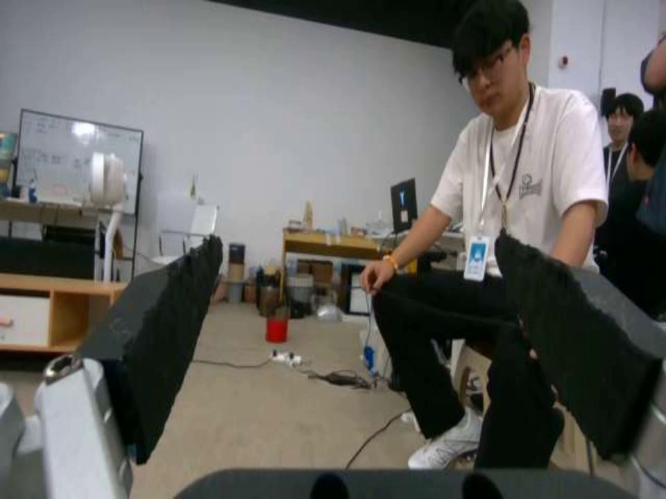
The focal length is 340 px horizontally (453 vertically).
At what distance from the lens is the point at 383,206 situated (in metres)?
5.215

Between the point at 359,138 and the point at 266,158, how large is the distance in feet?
4.596

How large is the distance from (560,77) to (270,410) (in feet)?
11.644

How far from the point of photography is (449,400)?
40.30 inches

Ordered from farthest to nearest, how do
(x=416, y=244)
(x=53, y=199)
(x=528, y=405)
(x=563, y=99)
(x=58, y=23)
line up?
(x=58, y=23)
(x=53, y=199)
(x=416, y=244)
(x=563, y=99)
(x=528, y=405)

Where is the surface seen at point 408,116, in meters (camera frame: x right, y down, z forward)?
(1.146, -1.506, 5.319)

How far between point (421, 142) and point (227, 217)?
3076mm

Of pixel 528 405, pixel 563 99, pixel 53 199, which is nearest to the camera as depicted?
pixel 528 405

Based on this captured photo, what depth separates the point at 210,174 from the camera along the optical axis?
4873 millimetres

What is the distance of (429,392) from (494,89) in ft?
2.226

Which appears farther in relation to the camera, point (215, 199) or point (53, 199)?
point (215, 199)

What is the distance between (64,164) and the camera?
14.552 feet

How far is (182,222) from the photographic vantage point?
484.4 cm

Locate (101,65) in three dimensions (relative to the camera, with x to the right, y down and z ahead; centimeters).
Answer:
(-316.3, -182.2, 458.8)

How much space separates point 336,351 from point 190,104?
140.67 inches

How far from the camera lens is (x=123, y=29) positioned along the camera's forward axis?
4618 millimetres

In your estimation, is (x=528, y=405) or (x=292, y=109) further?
(x=292, y=109)

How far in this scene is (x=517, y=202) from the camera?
0.950m

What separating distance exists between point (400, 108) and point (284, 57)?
183.9 centimetres

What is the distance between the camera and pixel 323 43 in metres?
5.090

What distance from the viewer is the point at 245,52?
192.86 inches

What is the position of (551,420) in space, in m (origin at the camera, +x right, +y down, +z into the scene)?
(0.408, 0.249, 0.640)

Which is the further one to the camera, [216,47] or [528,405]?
[216,47]
